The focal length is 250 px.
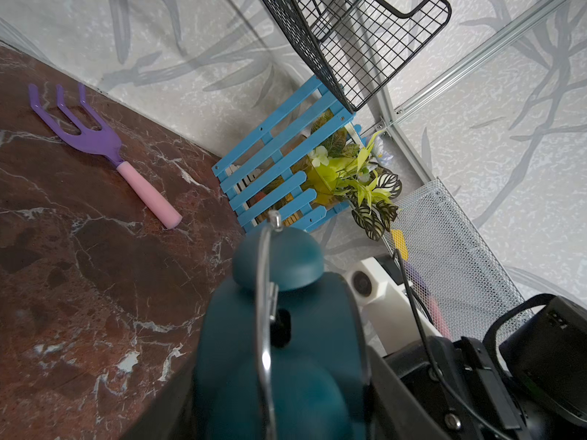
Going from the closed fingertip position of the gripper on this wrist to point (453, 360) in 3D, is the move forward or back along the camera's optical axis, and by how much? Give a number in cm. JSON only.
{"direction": "forward", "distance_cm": 6.4}

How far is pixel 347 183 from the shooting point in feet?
1.594

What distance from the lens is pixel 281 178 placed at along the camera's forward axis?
0.489 meters

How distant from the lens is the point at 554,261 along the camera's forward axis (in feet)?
1.852

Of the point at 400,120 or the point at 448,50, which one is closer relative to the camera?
the point at 448,50

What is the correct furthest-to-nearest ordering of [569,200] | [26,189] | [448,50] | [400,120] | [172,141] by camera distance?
[400,120], [448,50], [569,200], [172,141], [26,189]

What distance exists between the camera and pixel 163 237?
33.9 cm

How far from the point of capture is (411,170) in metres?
0.729

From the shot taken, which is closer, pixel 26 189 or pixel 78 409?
pixel 78 409

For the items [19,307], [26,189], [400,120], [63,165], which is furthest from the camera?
[400,120]

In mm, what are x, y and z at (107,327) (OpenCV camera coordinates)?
(-182, 98, 233)

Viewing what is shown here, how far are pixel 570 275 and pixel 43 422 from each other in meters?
0.859

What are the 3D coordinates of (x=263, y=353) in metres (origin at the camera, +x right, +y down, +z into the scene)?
(-0.008, 0.033, 0.064)

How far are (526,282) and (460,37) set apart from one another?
0.567 meters

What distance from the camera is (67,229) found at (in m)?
0.245

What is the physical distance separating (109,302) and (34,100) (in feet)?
0.792

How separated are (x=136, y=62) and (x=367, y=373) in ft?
1.670

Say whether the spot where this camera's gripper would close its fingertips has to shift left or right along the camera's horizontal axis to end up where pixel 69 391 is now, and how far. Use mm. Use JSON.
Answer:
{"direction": "left", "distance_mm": 176}

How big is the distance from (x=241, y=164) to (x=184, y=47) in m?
0.222

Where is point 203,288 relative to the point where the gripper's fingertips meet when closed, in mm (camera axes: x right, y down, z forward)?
(-128, 43, 258)

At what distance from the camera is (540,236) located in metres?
0.583

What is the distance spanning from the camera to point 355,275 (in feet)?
0.744

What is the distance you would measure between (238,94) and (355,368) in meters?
0.549

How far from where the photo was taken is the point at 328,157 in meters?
0.498

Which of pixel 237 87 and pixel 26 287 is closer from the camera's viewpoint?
pixel 26 287

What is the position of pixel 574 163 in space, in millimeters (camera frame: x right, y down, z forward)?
(624, -118, 575)

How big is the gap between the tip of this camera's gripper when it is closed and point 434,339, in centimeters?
12.0
